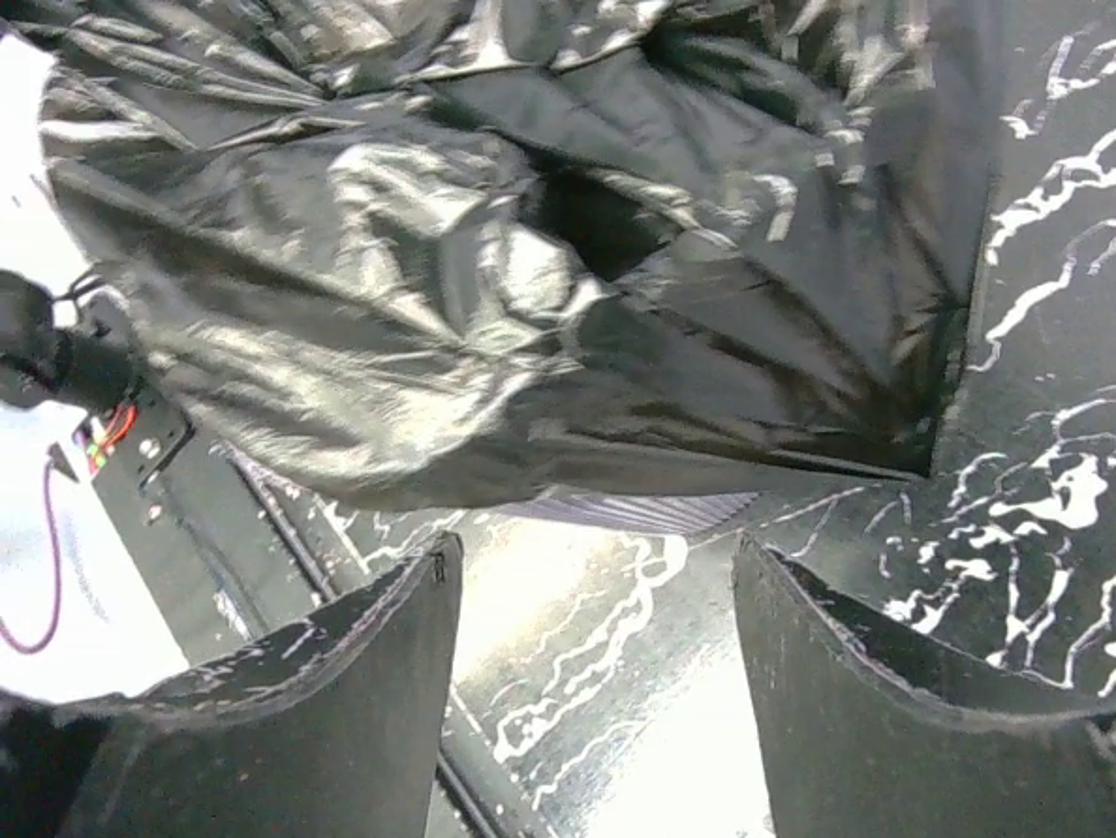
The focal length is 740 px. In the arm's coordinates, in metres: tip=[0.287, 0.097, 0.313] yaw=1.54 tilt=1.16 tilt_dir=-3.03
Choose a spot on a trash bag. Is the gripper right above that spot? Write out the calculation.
Trash bag: pixel (448, 252)
Where the gripper would land: (769, 621)
Error right in the image ≈ -0.029 m
Error up in the image ≈ 0.064 m
Image right, in the arm's axes = (cos(yaw), sin(yaw)) = (cos(1.54), sin(1.54)) = (0.031, 1.000)
Image up, in the arm's axes = (-sin(yaw), cos(yaw)) = (-1.000, 0.031)
Move = error right × image right + error up × image up = -0.029 × (0.031, 1.000) + 0.064 × (-1.000, 0.031) = (-0.065, -0.027) m
Target = tip + move = (0.287, 0.097) + (-0.065, -0.027) = (0.222, 0.070) m
Length of the move = √((-0.065)² + (-0.027)²) = 0.070 m
Lined up (within 0.02 m)? 0.070 ≥ 0.02, so no
